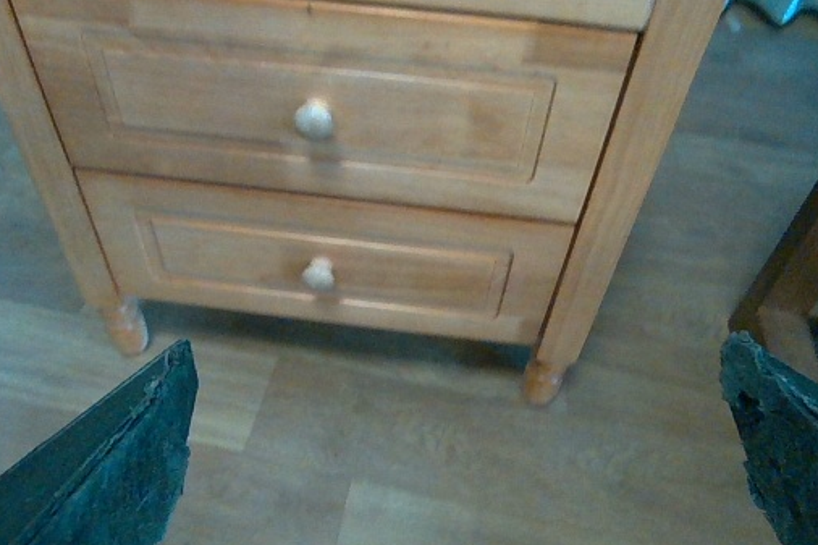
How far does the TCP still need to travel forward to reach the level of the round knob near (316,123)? 30.1 centimeters
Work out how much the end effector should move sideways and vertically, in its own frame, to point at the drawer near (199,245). left: 16.6 centimeters; down: 20.8 centimeters
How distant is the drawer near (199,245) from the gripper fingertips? 44.3 centimeters
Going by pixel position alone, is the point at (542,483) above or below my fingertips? below
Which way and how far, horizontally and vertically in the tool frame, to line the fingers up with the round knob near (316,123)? left: 6.0 centimeters; down: 8.4 centimeters
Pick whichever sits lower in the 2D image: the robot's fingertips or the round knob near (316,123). the robot's fingertips
